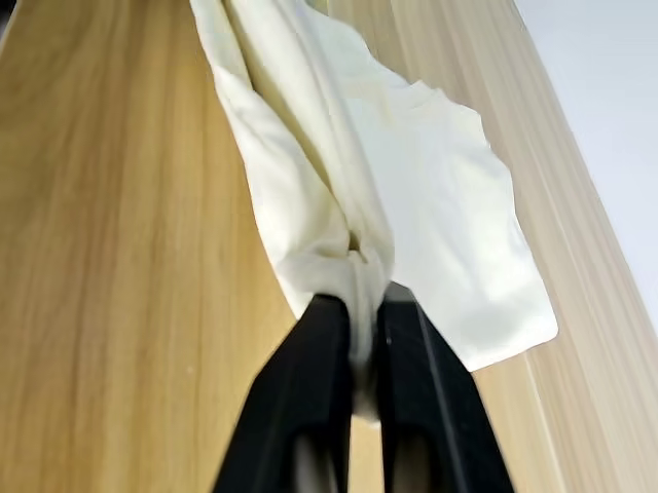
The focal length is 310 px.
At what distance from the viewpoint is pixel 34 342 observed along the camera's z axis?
0.436 feet

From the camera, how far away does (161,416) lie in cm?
14.7

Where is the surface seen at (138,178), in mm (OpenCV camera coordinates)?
(-107, -48, 172)

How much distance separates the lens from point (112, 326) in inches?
5.82

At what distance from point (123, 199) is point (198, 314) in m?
0.07

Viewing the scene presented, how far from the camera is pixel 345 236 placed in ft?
0.33

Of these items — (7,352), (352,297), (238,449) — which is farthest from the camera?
(7,352)

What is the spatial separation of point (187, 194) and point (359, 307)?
0.15 m

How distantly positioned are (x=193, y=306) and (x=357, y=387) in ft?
0.41

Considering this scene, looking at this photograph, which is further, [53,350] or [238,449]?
[53,350]

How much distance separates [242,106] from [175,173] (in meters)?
0.07

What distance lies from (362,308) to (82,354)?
0.462ft

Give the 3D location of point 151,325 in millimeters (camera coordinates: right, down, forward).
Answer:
(-90, 30, 155)

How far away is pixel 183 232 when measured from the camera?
0.17 metres

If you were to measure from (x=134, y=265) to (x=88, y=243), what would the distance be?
2.2 cm

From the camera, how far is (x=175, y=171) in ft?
0.60

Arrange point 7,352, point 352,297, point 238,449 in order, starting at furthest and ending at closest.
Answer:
point 7,352 → point 352,297 → point 238,449

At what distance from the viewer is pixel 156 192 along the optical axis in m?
0.17

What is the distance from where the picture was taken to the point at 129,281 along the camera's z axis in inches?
6.14

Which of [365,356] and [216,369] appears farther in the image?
[216,369]

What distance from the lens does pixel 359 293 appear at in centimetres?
7.4

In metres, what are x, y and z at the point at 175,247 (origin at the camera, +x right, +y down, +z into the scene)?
(-0.086, -0.010, 0.170)

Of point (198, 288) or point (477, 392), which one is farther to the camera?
point (198, 288)
